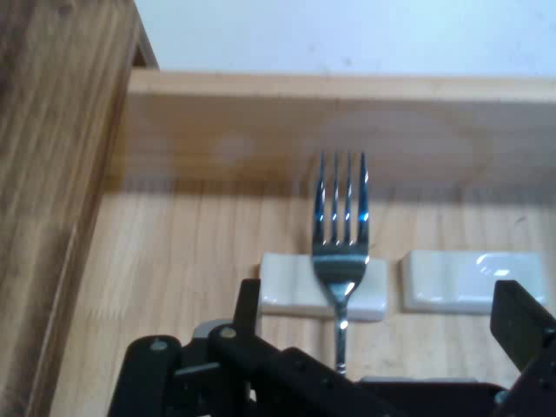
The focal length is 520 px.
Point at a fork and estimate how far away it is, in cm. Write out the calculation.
Pixel: (340, 262)
Endpoints: (313, 264), (366, 264)
Size in the image = 366 − 313 = 53 px
Actual size ≈ 3.0 cm
Distance from the camera = focal length × actual size ÷ size in the image = 520 × 3.0 ÷ 53 = 29.4 cm
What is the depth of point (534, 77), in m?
0.266
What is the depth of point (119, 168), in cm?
34.4
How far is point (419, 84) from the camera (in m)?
0.267
